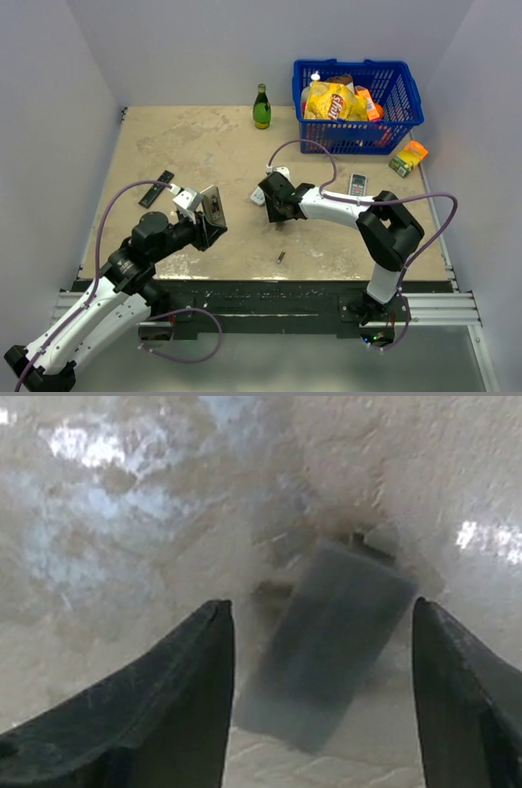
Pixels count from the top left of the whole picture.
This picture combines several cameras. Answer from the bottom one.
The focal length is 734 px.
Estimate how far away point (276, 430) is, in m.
0.152
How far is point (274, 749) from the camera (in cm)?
17.9
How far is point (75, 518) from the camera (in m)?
0.159
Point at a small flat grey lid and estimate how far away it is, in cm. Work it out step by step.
Pixel: (323, 650)
Edges: (281, 619), (370, 672)
Span in the image = √((370 − 281)² + (672 − 619)²) = 104 px
Actual span ≈ 2.4 cm
Distance = focal length × actual span / span in the image = 734 × 2.4 / 104 = 16.9 cm
